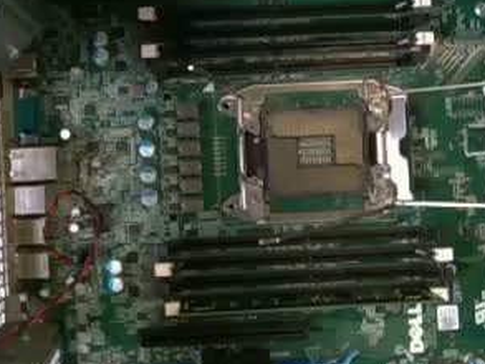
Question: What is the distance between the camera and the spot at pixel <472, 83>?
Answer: 372 mm

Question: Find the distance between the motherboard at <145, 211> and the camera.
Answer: 359 mm

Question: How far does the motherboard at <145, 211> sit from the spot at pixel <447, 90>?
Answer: 181 mm

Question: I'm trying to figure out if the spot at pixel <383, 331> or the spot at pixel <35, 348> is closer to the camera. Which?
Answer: the spot at pixel <35, 348>

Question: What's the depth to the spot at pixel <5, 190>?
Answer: 323 mm

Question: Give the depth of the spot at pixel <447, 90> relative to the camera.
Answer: 372 mm

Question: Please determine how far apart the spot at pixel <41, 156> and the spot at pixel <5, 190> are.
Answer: 26 mm

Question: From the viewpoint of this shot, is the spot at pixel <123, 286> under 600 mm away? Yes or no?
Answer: yes

